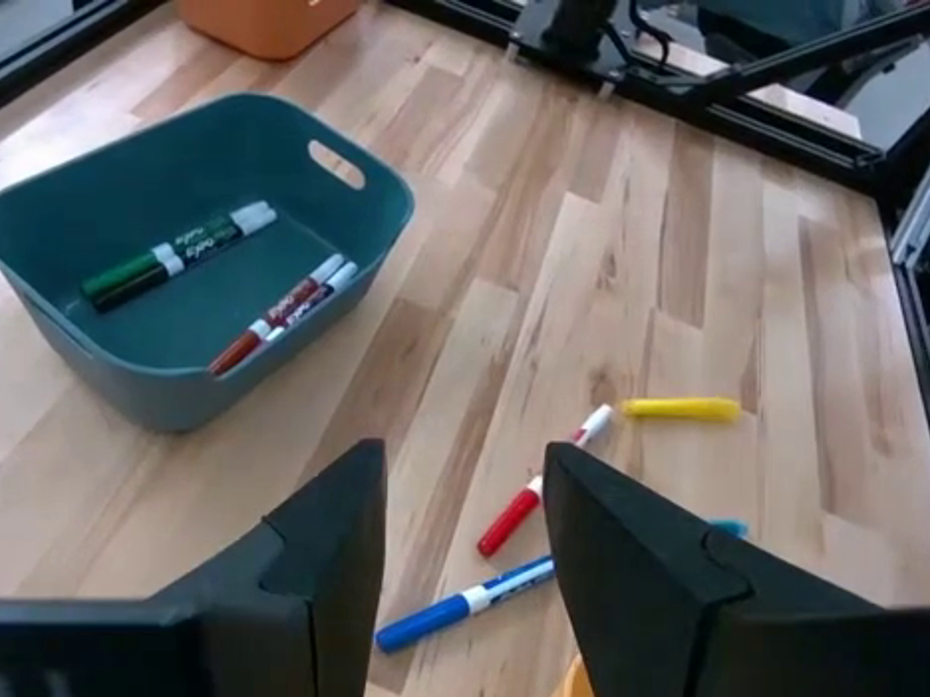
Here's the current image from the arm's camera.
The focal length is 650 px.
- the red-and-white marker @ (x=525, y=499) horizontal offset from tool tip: 4.9 centimeters to the right
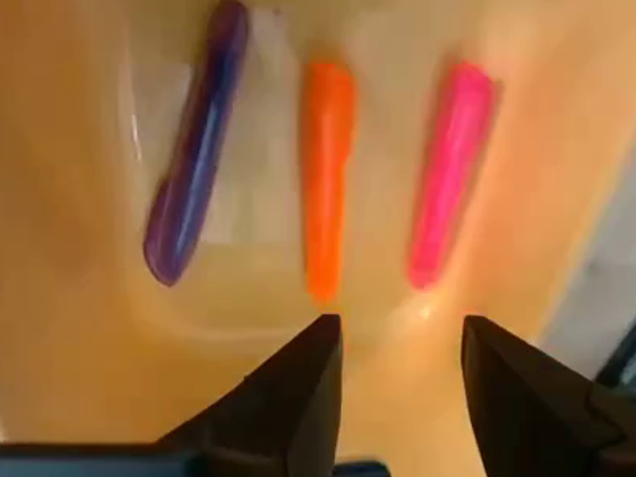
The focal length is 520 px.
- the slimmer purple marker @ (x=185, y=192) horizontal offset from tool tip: 6.4 centimeters to the left
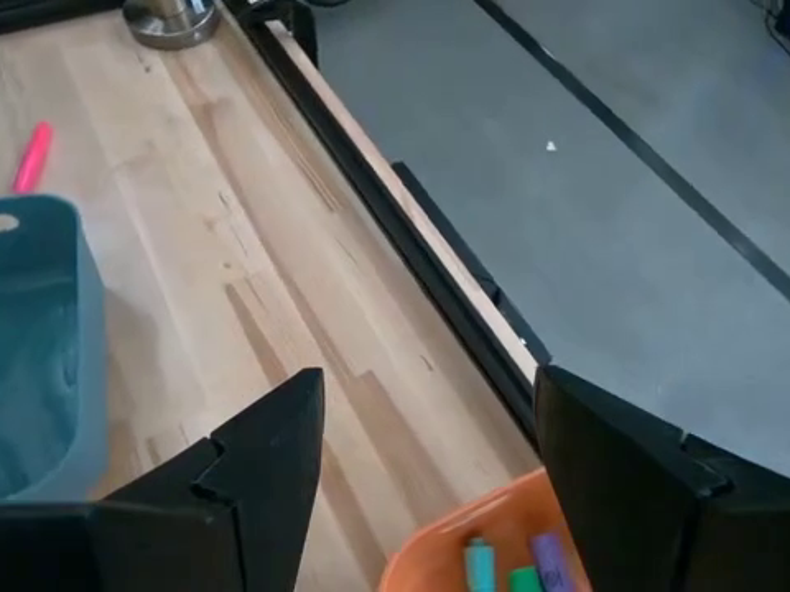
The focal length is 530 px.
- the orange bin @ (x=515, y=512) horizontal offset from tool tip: 6.7 centimeters to the right
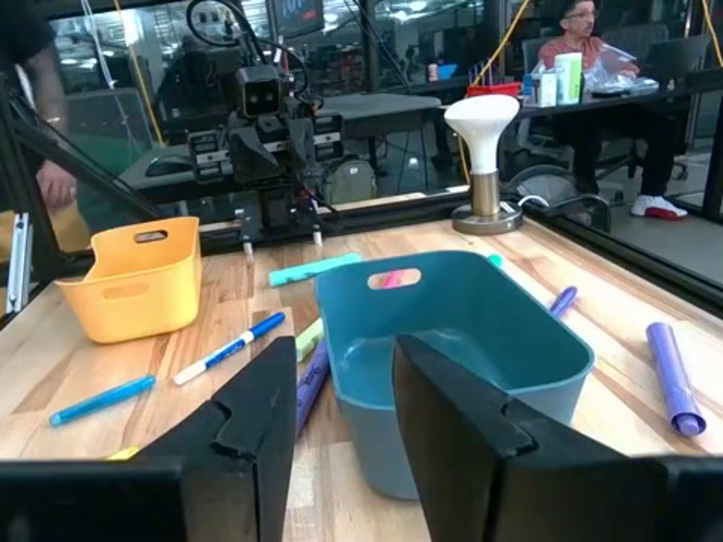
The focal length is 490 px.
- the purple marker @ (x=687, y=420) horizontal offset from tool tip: 22.8 centimeters to the right
